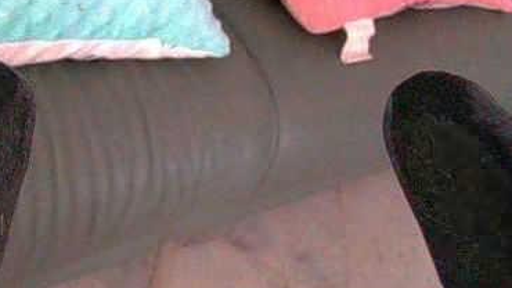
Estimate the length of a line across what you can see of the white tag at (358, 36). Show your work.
Real size ~ 4.8 cm
Edges: (355, 62), (360, 20)
Size in the image = sqrt((360 - 355)**2 + (62 - 20)**2) = 42 px
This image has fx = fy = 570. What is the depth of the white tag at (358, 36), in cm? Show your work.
Depth = focal length * real size / size in the image = 570 * 4.8 / 42 = 65.1 cm
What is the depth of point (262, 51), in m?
0.595
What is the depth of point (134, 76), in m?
0.499
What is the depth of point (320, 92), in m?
0.602
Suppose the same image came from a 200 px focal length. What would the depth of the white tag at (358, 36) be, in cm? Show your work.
Depth = focal length * real size / size in the image = 200 * 4.8 / 42 = 22.9 cm
